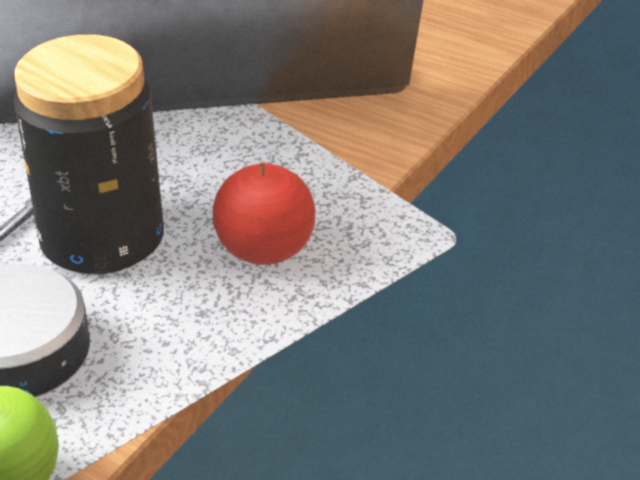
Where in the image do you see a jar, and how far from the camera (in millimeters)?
[90,153], 739 millimeters

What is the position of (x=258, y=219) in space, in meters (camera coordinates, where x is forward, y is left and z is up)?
(0.770, 0.036, 0.012)

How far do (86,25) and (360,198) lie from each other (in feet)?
0.69

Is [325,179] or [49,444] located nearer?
[49,444]

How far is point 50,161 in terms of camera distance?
74.6 centimetres

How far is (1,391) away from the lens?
64.9cm

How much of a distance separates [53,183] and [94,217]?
3.1 centimetres

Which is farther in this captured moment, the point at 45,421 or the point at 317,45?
the point at 317,45

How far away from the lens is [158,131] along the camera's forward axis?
3.029 ft

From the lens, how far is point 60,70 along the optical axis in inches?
29.25

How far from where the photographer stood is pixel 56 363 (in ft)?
2.33

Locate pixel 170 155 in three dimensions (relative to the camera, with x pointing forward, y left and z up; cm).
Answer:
(90.0, 10.3, 5.8)

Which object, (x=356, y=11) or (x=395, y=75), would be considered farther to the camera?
(x=395, y=75)

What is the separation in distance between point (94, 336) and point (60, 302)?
3.9cm

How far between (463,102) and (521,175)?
1083mm

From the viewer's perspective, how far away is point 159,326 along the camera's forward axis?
2.513ft

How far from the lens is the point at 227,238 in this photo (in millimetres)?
784

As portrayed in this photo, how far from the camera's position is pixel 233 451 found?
157.9 centimetres
